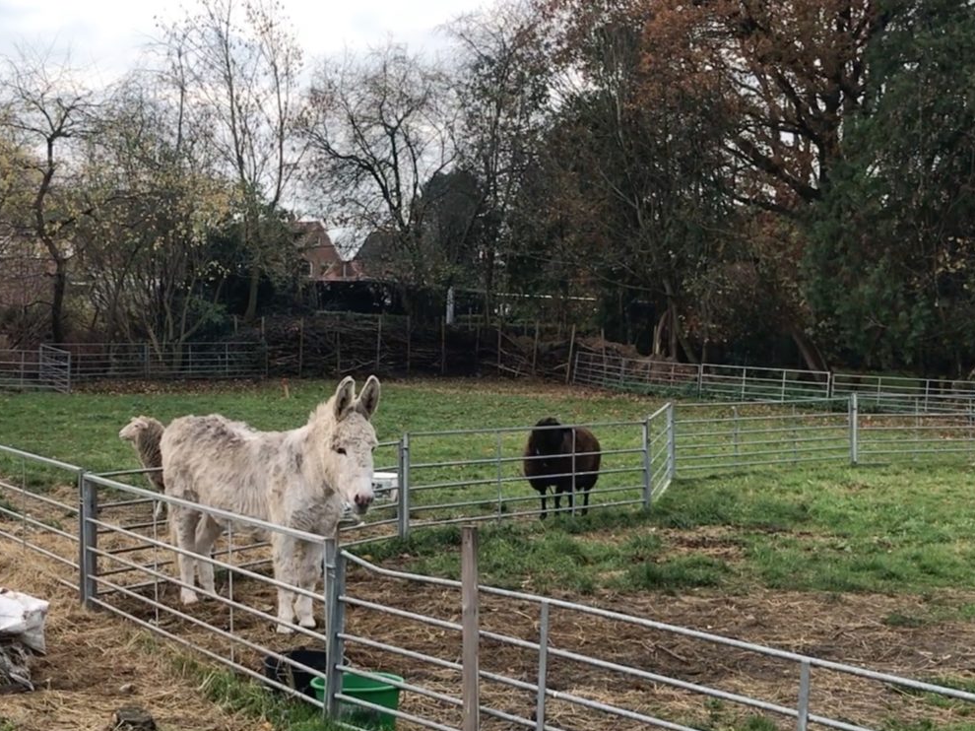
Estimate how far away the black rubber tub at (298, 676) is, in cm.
535.2
